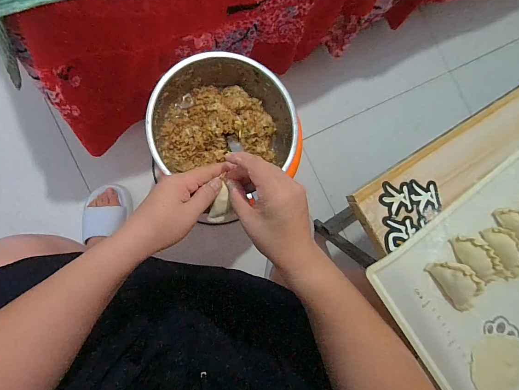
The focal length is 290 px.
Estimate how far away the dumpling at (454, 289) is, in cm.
29.4
